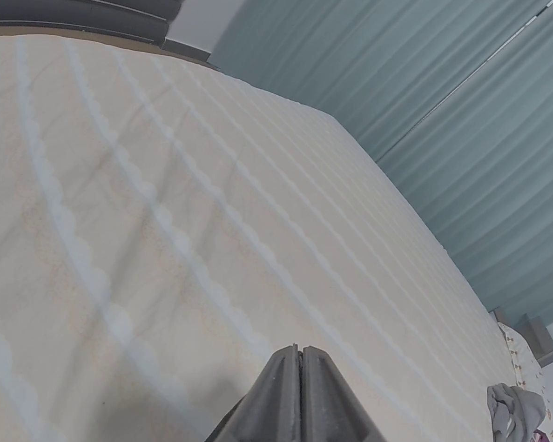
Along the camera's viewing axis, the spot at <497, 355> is 0.623 m out.
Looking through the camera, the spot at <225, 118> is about 0.403 m away.
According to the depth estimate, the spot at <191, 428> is 0.117 m from the camera.
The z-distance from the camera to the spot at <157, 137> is 0.264 m.
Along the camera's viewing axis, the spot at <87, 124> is 0.208 m out.
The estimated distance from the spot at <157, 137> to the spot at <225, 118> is 0.168 m.
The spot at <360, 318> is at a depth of 0.283 m.
